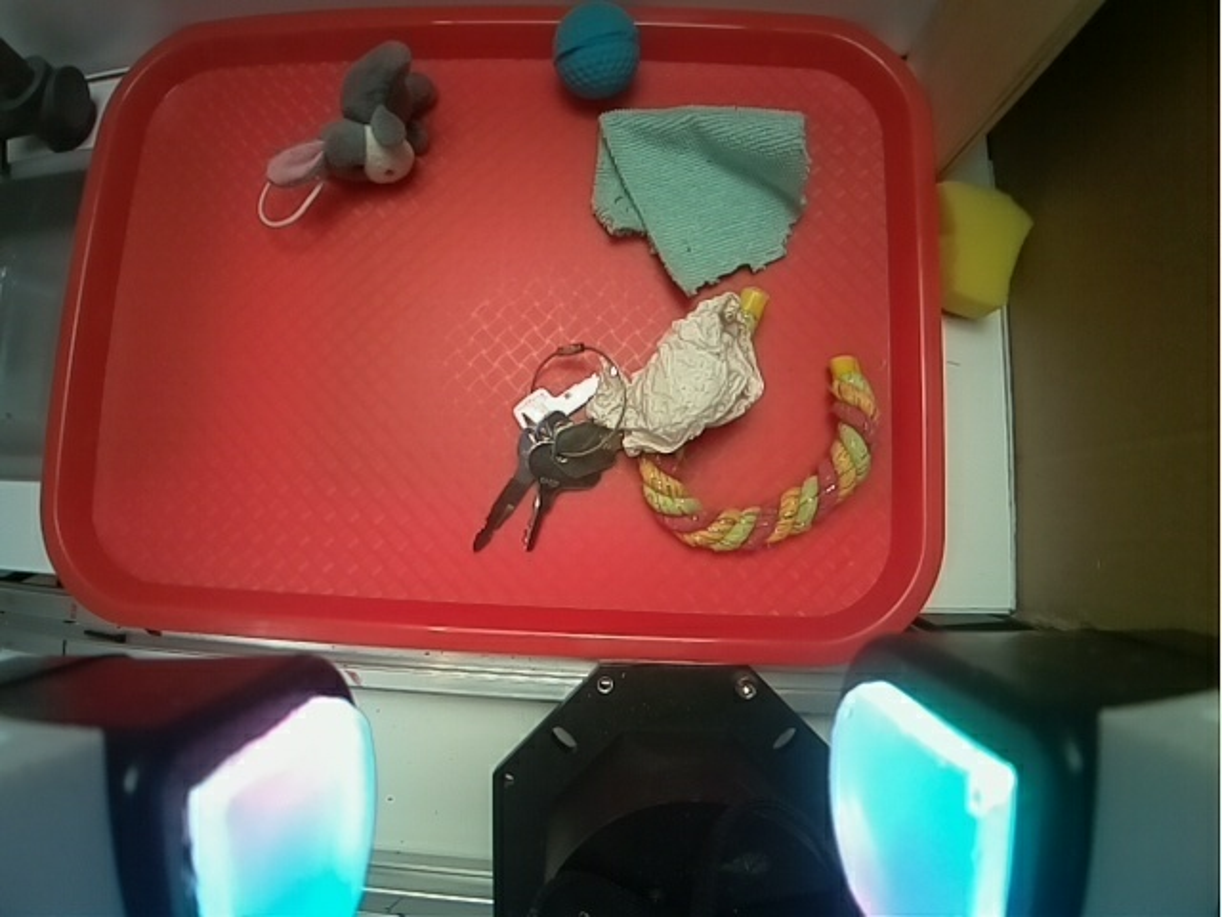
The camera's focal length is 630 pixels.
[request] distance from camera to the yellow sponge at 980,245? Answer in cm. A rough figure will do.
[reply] 26 cm
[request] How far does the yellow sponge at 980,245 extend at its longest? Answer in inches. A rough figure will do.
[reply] 2 in
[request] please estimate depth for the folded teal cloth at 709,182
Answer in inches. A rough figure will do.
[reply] 10 in
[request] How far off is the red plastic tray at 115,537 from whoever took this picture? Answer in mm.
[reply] 274 mm
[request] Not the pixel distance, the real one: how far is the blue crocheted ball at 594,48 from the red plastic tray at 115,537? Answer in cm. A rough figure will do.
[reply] 30 cm
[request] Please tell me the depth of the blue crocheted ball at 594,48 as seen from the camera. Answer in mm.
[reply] 263 mm
